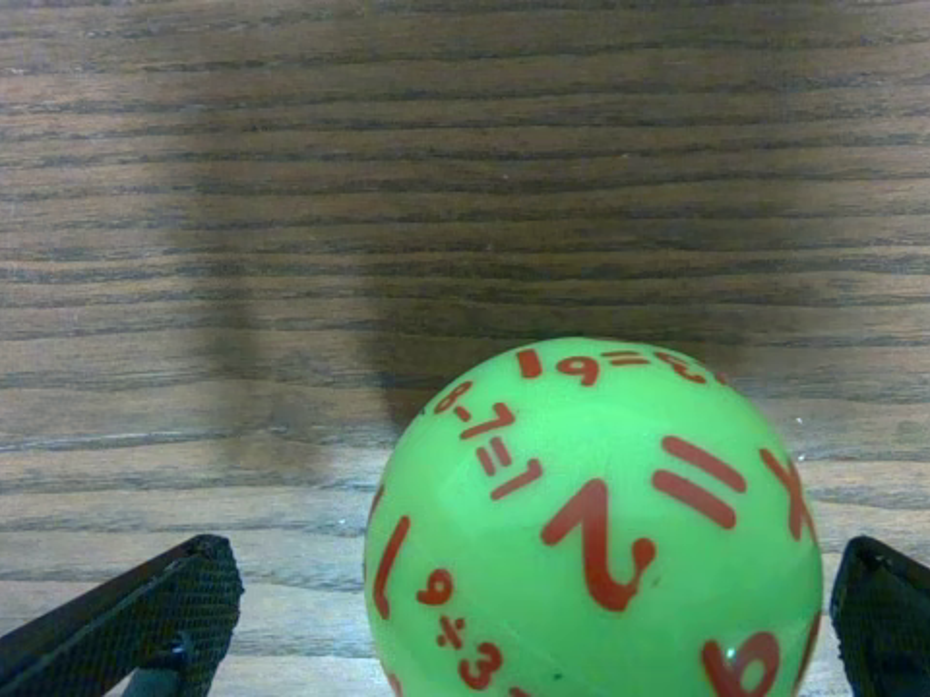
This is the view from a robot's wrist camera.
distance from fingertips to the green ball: 1 inch
